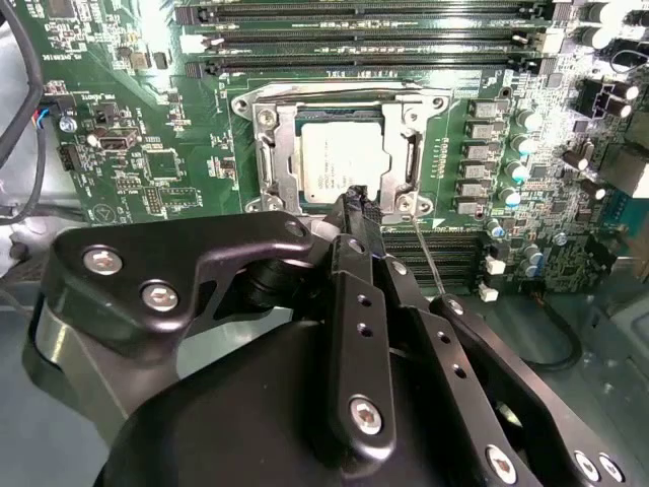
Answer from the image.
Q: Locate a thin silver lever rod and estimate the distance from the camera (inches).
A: (431, 266), 9.2 in
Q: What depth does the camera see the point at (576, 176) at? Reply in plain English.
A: Estimated at 8.3 in.
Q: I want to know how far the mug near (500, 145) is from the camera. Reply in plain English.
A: This photo doesn't show any mug.
